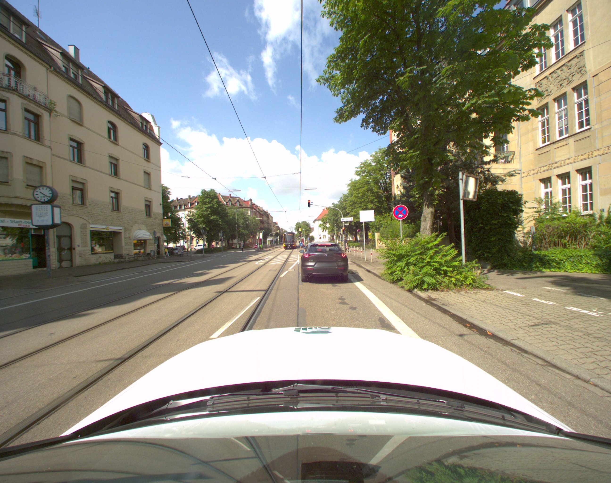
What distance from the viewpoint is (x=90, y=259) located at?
781 inches

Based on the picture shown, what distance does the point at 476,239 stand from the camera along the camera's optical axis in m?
9.51

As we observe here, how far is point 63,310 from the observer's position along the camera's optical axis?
597 centimetres

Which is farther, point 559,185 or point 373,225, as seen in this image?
point 373,225

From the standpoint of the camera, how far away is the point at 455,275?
6.54 m

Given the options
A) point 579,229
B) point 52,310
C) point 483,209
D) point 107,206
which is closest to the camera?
point 52,310

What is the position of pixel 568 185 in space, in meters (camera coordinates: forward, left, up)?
(11.84, -13.39, 2.79)

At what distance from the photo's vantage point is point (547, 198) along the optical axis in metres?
12.5

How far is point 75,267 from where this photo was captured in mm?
18531

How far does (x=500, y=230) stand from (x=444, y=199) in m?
3.32

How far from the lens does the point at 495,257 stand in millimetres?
9160

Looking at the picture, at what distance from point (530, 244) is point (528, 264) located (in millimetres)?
4325

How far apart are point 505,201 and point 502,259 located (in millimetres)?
2275

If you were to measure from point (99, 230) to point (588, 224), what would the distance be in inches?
1331

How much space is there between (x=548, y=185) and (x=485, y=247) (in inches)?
308

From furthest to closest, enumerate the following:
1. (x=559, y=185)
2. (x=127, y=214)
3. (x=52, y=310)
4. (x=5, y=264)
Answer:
(x=127, y=214) > (x=5, y=264) > (x=559, y=185) > (x=52, y=310)

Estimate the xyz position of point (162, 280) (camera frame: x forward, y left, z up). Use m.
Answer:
(10.85, 6.99, -1.88)

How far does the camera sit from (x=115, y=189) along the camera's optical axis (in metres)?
23.0

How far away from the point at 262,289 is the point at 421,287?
4837 mm

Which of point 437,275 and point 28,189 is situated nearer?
point 437,275

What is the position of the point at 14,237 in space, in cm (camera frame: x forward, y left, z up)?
(1654, 2140, 21)

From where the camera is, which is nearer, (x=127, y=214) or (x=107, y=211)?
(x=107, y=211)

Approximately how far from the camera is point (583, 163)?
434 inches
